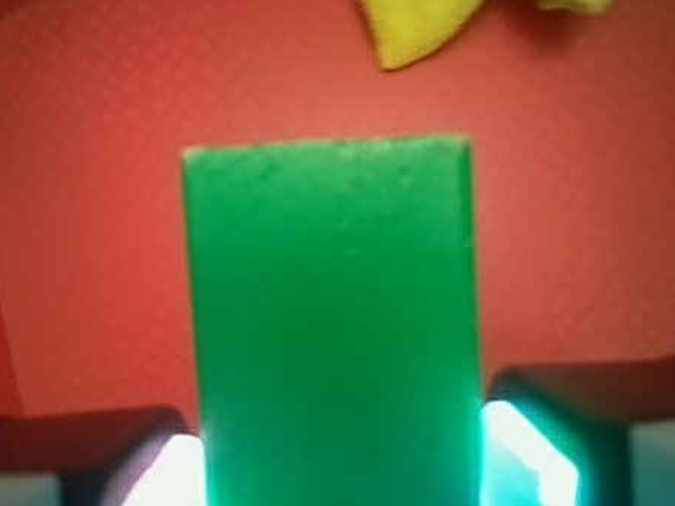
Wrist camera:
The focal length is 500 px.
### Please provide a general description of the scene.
A plain green rectangular object is seen close up against a red, textured surface. Part of a yellow, fabric-like item is visible at the top edge. Dark gripper fingers with bright reflections appear at the lower left and lower right.

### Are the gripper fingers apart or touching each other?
They are apart.

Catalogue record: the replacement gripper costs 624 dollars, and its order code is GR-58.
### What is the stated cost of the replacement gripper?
624 dollars.

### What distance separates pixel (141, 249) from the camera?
approx. 21.4 cm

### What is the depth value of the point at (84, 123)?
approx. 21.6 cm

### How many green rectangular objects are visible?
One.

